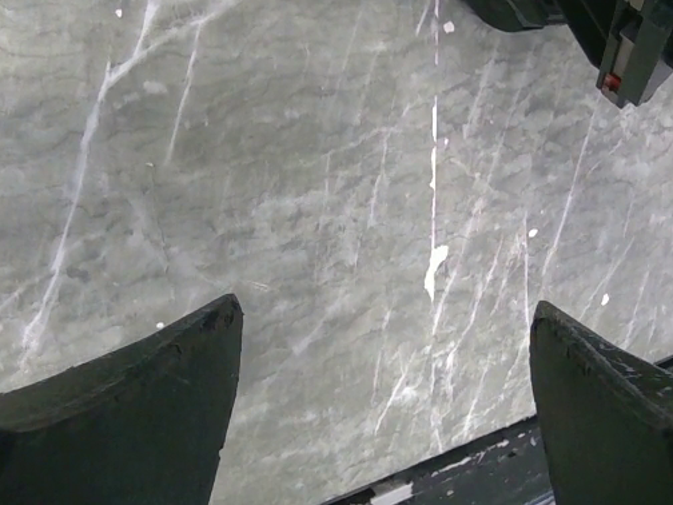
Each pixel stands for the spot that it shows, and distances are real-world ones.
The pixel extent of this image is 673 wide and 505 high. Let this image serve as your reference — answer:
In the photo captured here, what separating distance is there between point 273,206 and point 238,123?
0.132 ft

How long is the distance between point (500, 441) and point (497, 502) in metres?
0.046

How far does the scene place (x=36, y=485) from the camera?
0.236 ft

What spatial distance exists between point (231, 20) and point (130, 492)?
204mm

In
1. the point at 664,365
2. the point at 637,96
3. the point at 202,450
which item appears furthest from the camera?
the point at 664,365

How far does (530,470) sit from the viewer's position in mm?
408

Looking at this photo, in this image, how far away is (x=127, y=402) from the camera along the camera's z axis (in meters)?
0.093

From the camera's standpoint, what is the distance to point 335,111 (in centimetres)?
27.9

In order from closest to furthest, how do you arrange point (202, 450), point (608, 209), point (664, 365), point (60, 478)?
point (60, 478) < point (202, 450) < point (608, 209) < point (664, 365)

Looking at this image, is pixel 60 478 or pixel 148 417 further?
pixel 148 417

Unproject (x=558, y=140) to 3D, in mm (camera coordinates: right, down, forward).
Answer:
(146, -73, 362)

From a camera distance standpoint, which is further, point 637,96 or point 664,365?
point 664,365

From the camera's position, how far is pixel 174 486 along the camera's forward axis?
111mm

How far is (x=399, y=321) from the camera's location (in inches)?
12.72

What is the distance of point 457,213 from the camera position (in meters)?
0.330

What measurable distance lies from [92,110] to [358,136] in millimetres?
119

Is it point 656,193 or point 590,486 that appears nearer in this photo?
point 590,486

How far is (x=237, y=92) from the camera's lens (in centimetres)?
25.5

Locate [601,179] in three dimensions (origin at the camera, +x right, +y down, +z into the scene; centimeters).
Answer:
(19.0, -5.2, 39.2)

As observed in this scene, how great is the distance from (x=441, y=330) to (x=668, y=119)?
263mm

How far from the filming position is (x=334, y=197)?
0.288 m

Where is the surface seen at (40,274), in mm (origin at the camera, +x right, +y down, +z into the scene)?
(-110, 8, 232)

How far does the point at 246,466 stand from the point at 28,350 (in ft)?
0.375
